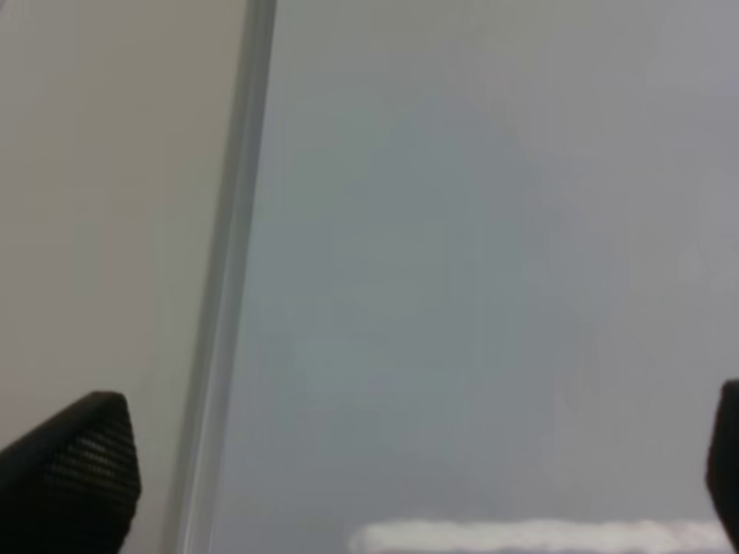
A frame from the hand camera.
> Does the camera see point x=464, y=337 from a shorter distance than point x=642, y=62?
yes
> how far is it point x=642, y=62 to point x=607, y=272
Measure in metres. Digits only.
0.162
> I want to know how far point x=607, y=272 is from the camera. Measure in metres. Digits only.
0.420
